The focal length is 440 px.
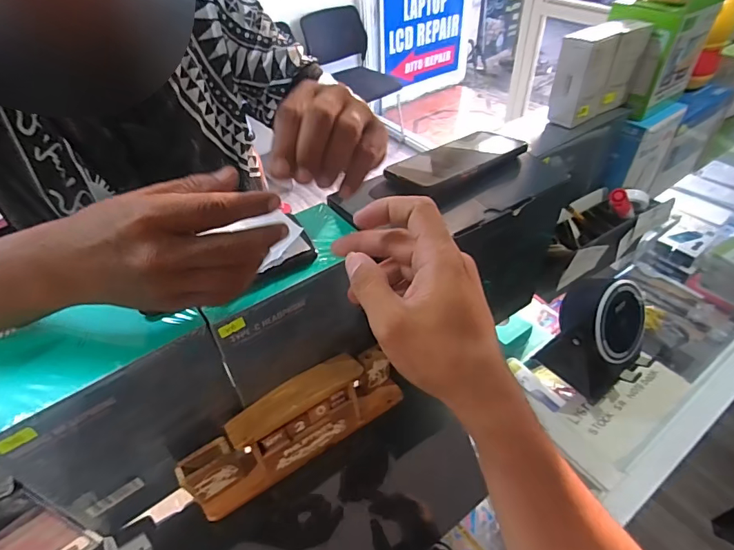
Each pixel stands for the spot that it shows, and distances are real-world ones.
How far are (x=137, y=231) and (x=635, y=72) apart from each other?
654 mm

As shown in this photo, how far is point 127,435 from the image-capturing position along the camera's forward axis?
0.359m

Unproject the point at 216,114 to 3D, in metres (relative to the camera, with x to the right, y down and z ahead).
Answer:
(-0.196, -0.209, 0.576)

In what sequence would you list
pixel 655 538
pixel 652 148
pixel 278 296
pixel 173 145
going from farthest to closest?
pixel 655 538, pixel 652 148, pixel 173 145, pixel 278 296

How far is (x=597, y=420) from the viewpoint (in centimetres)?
50.7

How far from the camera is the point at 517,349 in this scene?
788 mm

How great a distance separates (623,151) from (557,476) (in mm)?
555

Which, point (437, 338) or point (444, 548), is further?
point (444, 548)

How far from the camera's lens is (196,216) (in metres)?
0.265

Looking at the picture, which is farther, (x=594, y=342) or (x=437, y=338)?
(x=594, y=342)

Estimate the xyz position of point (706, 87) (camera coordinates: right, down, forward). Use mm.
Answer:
(600, -331, 780)

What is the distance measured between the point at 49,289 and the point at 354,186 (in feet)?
0.725

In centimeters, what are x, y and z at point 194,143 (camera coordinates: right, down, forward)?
(-21.1, -16.0, 53.9)

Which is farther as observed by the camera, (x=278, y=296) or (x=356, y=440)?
(x=356, y=440)

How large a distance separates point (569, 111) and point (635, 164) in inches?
6.92

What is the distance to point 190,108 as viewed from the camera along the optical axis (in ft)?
1.764

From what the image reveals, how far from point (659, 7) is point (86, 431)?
0.775 meters

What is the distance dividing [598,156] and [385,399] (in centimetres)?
50.0

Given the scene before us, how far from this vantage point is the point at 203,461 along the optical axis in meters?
0.407

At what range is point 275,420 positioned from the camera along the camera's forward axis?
16.58 inches

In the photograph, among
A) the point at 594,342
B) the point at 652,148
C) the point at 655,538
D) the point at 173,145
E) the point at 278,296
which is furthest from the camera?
the point at 655,538

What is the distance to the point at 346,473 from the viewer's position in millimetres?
741

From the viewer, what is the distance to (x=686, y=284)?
972 millimetres
